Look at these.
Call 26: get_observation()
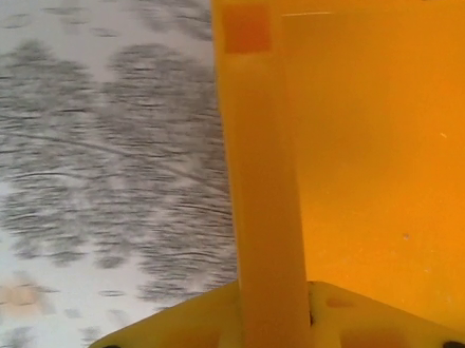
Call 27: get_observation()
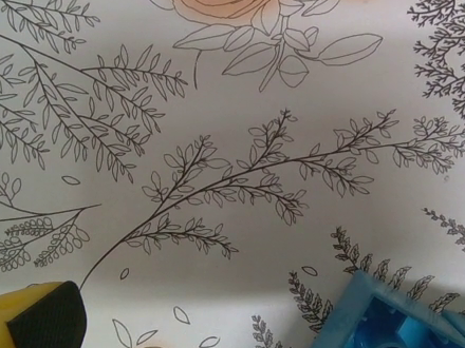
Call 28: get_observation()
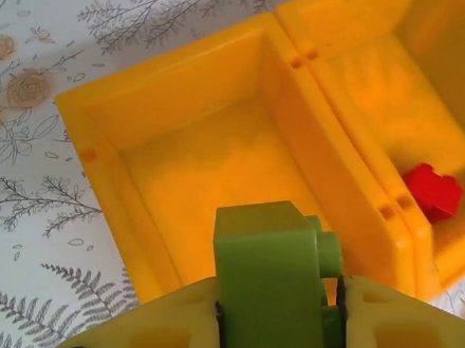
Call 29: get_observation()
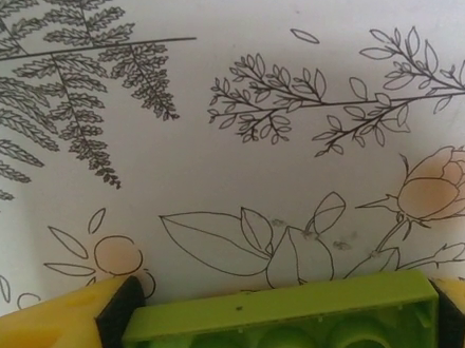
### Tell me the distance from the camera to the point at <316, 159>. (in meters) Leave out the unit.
0.085

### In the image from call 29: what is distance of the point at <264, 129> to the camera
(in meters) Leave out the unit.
0.084

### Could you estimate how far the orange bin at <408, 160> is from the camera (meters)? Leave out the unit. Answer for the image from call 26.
0.142

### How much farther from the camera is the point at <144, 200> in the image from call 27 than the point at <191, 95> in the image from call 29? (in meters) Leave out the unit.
0.051

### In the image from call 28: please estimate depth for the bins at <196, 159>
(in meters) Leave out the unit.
0.274

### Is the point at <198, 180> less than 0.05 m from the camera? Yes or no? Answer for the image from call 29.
No.

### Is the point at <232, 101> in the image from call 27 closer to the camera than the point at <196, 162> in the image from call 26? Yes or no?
Yes.

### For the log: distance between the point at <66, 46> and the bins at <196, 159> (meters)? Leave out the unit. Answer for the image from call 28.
0.128

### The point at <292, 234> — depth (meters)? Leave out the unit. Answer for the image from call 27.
0.129

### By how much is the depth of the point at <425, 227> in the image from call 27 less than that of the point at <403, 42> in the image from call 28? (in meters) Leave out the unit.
0.168

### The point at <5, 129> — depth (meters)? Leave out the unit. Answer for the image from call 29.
0.087

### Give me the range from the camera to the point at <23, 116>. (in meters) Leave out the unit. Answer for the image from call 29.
0.086

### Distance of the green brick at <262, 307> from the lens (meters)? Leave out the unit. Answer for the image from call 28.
0.083

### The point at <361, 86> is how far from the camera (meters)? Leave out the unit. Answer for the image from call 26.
0.140

